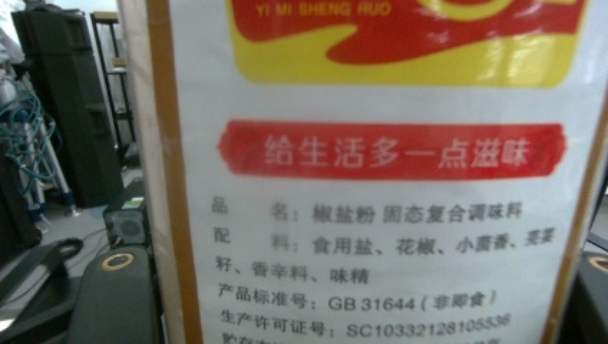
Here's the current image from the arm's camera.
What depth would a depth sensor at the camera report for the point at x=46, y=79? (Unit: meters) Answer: 1.7
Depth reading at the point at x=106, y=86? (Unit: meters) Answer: 2.5
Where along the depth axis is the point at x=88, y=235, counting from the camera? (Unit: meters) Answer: 1.8
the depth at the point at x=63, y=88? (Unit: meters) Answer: 1.8
